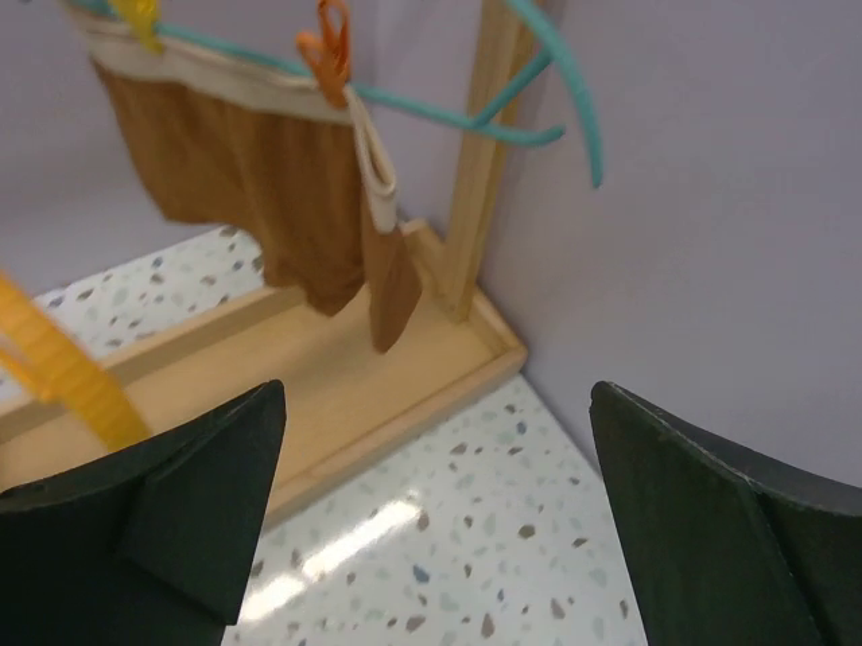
Should a centred tool travel away from or towards the right side of the frame to grab the brown cloth at (235, 141)? away from
Which gripper side, left or right, should face away from the orange clothespin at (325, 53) for a sideways push, as the camera sees it? right
